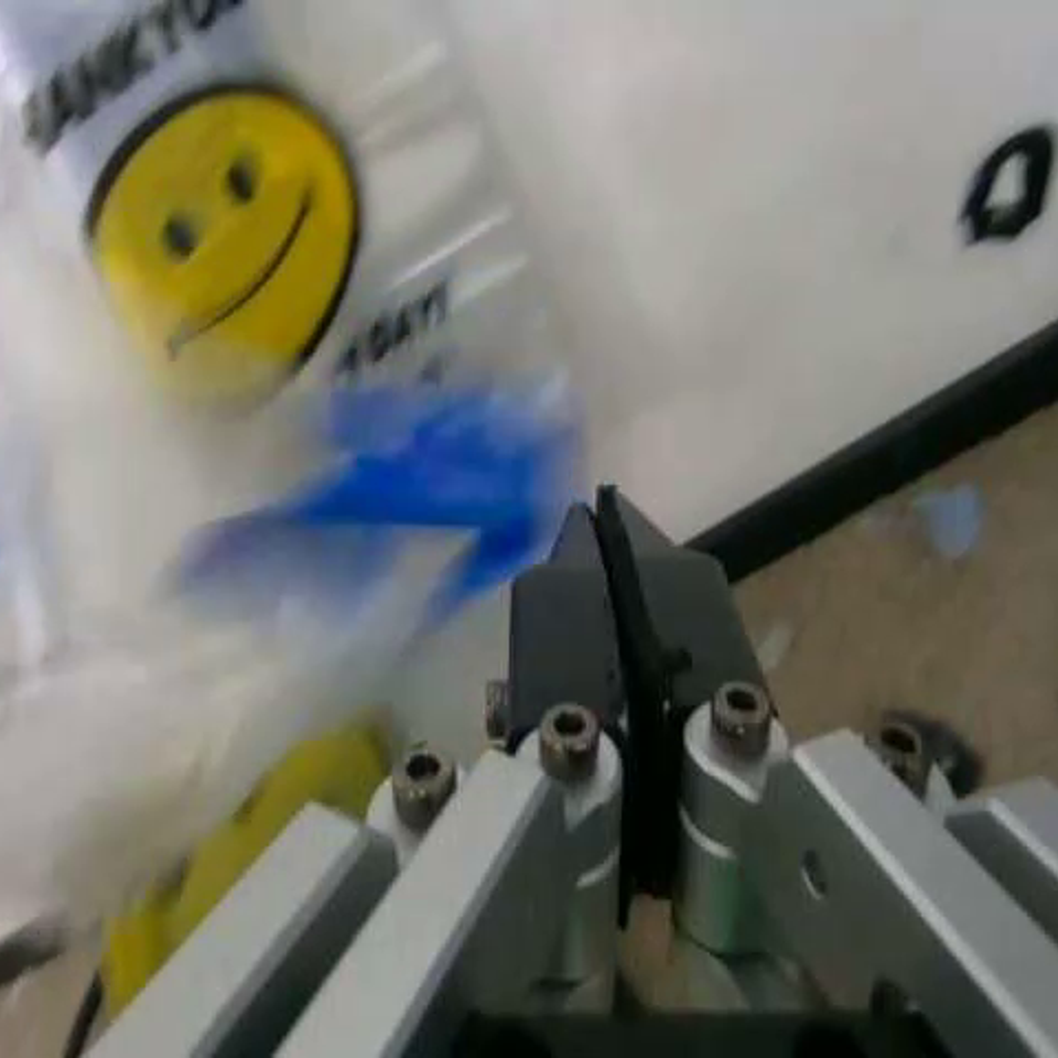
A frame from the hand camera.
At what distance from the camera does the smiley appear?
[A] 175 mm
[B] 362 mm
B
The smiley — how wide is it in reality?
[A] 199 mm
[B] 131 mm
[C] 303 mm
B
